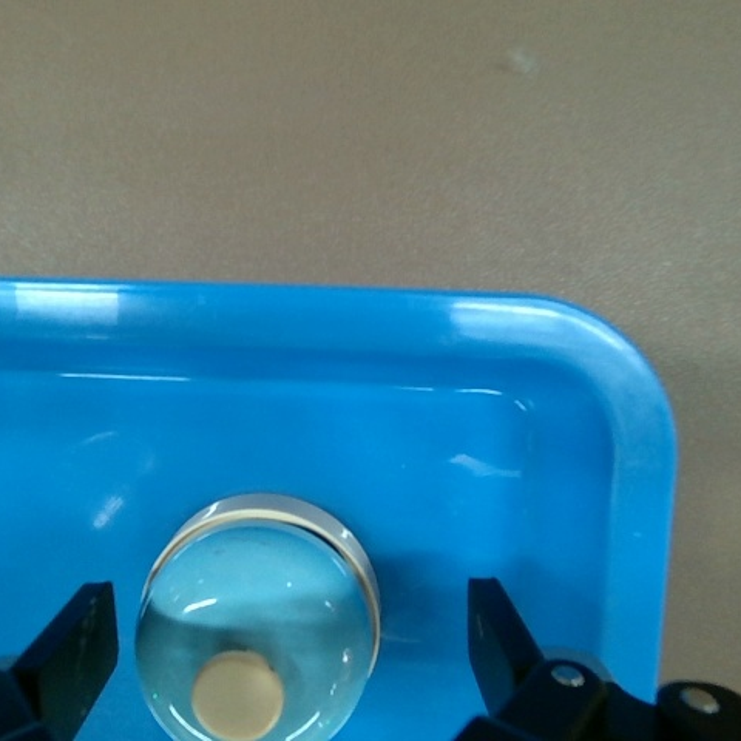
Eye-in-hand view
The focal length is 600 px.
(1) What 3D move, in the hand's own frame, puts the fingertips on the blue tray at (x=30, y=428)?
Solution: left 72 millimetres, up 44 millimetres, forward 6 millimetres
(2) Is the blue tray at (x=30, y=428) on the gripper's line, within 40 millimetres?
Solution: no
